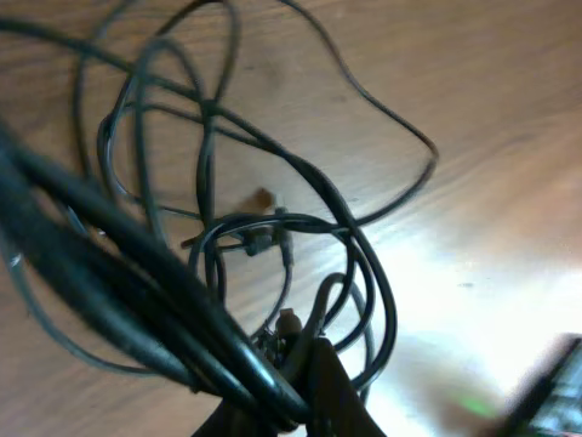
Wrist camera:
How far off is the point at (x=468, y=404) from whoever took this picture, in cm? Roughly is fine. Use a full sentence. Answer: The distance between the lens and the point at (x=468, y=404) is 41 centimeters.
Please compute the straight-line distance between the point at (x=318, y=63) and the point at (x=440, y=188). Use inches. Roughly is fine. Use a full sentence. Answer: In the real scene, the point at (x=318, y=63) and the point at (x=440, y=188) are separated by 6 inches, point to point.
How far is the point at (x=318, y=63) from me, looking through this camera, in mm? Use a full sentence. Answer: In camera coordinates, the point at (x=318, y=63) has a depth of 269 millimeters.
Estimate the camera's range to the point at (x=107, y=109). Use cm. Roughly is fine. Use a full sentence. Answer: Relative to the camera, the point at (x=107, y=109) sits at a depth of 20 centimeters.
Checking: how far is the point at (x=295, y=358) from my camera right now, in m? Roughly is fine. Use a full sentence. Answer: Measured from the camera, the point at (x=295, y=358) is 0.08 meters away.
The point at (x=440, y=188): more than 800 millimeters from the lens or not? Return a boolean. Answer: false
